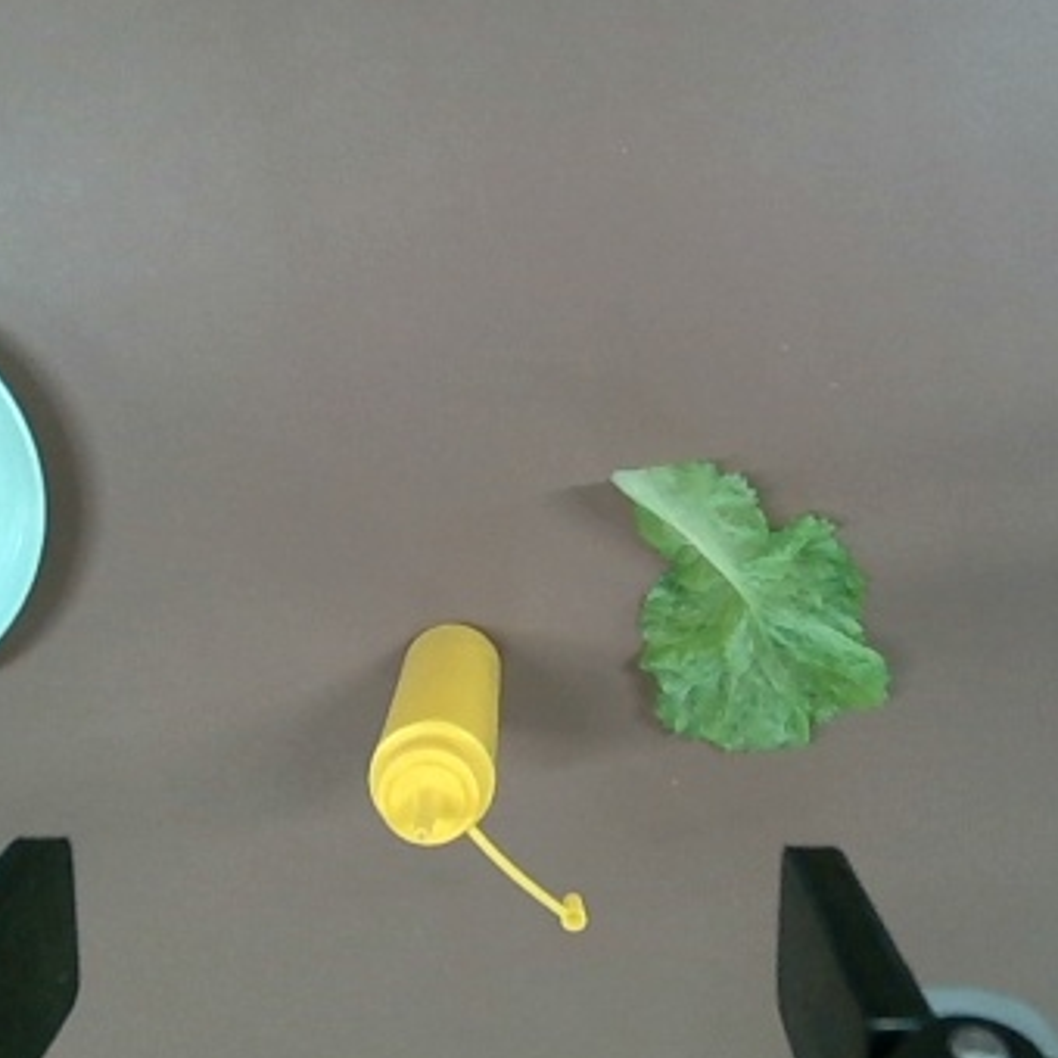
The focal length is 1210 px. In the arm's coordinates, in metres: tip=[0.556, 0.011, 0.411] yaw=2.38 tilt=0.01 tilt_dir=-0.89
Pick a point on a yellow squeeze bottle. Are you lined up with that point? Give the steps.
Yellow squeeze bottle: at (437, 745)
Where the gripper would land: (499, 464)
Error right in the image ≈ -0.021 m
Error up in the image ≈ -0.086 m
Image right, in the arm's axes = (cos(yaw), sin(yaw)) = (cos(2.38), sin(2.38)) = (-0.724, 0.690)
Image up, in the arm's axes = (-sin(yaw), cos(yaw)) = (-0.690, -0.724)
Move = error right × image right + error up × image up = -0.021 × (-0.724, 0.690) + (-0.086) × (-0.690, -0.724) = (0.075, 0.048) m
Goal = tip + move = (0.556, 0.011) + (0.075, 0.048) = (0.631, 0.059) m
Distance to move = √(0.075² + 0.048²) = 0.089 m
Lined up (within 0.02 m)? 0.089 ≥ 0.02, so no
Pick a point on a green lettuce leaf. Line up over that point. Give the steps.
Green lettuce leaf: at (754, 651)
Where the gripper would land: (499, 464)
Error right in the image ≈ 0.120 m
Error up in the image ≈ -0.090 m
Image right, in the arm's axes = (cos(yaw), sin(yaw)) = (cos(2.38), sin(2.38)) = (-0.724, 0.690)
Image up, in the arm's axes = (-sin(yaw), cos(yaw)) = (-0.690, -0.724)
Move = error right × image right + error up × image up = 0.120 × (-0.724, 0.690) + (-0.090) × (-0.690, -0.724) = (-0.025, 0.148) m
Goal = tip + move = (0.556, 0.011) + (-0.025, 0.148) = (0.531, 0.159) m
Distance to move = √((-0.025)² + 0.148²) = 0.150 m
Already lined up (within 0.02 m)? 0.150 ≥ 0.02, so no
